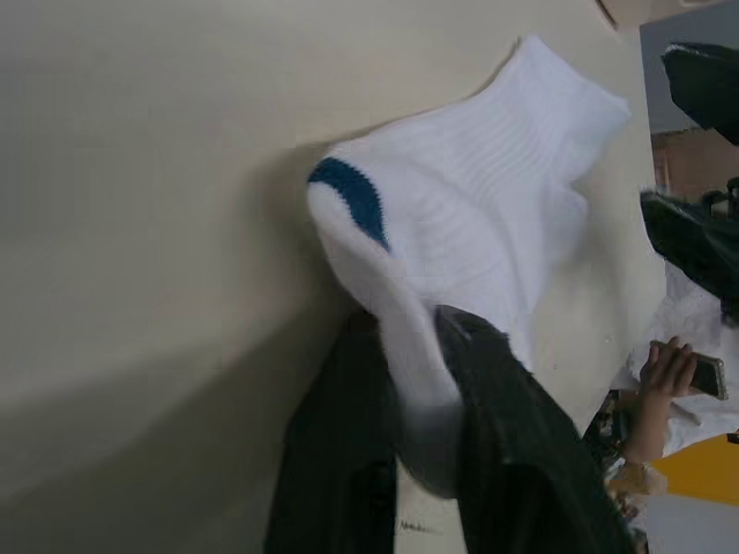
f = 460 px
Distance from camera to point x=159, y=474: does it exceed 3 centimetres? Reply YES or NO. YES
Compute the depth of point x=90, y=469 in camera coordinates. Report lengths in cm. 6.1
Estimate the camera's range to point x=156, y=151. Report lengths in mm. 69
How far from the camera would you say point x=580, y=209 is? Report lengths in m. 0.233
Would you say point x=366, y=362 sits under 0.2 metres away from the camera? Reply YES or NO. YES
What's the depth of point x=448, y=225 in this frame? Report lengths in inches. 4.1
